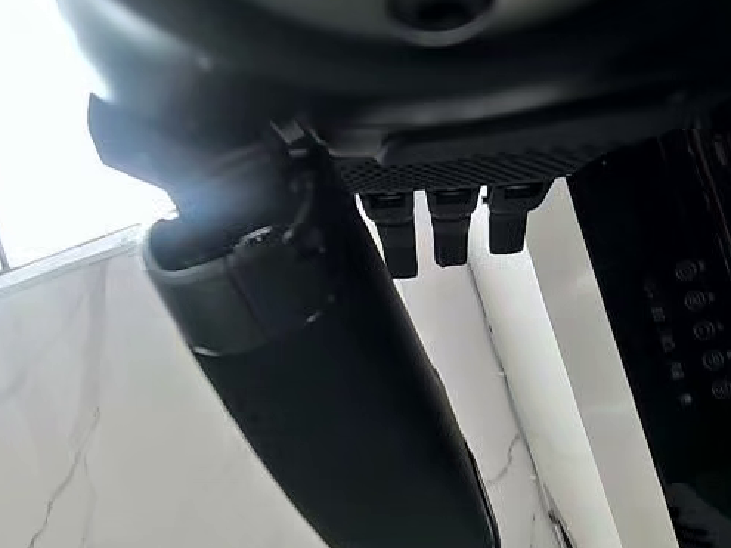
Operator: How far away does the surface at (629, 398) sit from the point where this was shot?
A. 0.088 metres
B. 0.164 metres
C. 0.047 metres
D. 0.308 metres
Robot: D
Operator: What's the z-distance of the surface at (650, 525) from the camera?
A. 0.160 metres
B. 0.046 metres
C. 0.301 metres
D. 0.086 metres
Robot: C
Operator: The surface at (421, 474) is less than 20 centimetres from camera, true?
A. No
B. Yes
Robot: B
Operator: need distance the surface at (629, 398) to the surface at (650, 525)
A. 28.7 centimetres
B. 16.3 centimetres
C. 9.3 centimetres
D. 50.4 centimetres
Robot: C
